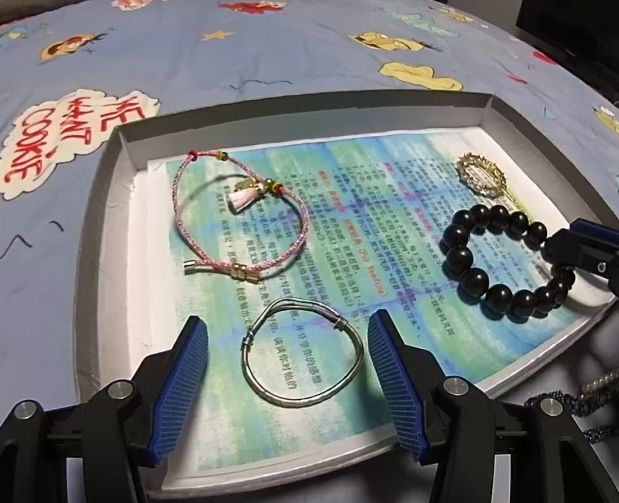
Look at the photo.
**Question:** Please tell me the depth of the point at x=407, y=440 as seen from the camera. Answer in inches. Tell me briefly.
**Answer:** The depth of the point at x=407, y=440 is 2.9 inches.

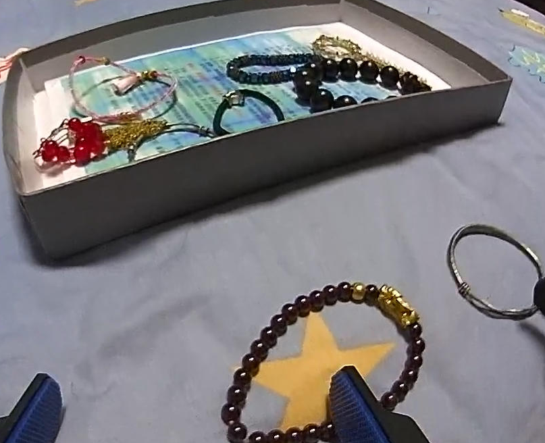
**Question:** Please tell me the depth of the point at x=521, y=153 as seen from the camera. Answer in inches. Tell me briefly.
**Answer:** The depth of the point at x=521, y=153 is 8.9 inches.

